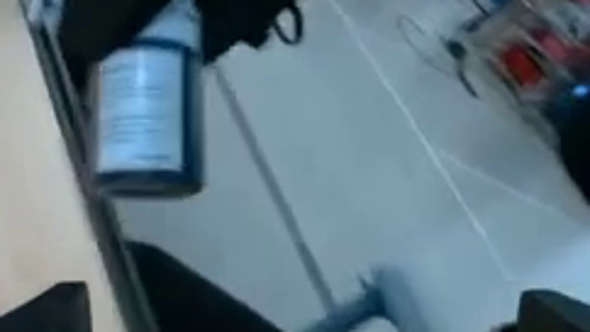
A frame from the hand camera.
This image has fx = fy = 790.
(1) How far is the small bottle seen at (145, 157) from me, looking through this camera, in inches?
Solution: 5 in.
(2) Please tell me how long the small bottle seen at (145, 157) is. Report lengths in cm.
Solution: 3 cm.
